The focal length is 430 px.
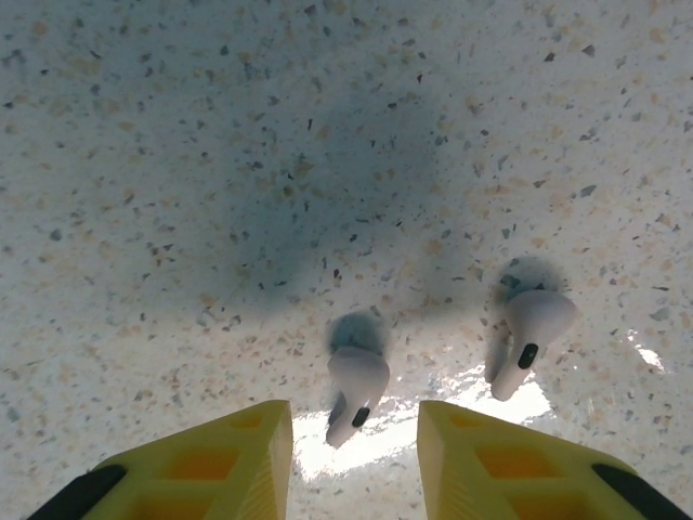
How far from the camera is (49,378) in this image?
127mm

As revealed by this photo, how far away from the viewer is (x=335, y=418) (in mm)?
123

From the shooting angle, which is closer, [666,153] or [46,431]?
[666,153]

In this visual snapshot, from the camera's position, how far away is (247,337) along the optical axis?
119mm

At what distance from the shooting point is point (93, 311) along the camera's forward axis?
0.393 ft

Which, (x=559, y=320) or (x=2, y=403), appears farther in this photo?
(x=2, y=403)

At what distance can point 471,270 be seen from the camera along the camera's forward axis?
0.109 m

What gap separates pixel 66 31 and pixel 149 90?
23 mm

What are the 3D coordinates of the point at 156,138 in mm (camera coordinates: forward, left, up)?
(105, 48, 32)

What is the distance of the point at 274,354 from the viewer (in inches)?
4.70

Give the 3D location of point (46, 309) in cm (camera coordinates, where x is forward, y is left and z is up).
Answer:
(12.1, 8.7, -1.3)

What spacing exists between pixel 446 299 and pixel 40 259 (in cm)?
11.2

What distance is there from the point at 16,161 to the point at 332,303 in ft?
0.297

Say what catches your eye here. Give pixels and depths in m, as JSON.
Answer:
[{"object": "speckled tabletop", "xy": [164, 163], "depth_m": 0.107}]

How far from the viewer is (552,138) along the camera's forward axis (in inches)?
3.90

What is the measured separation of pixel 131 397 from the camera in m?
0.127

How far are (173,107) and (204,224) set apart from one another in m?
0.029
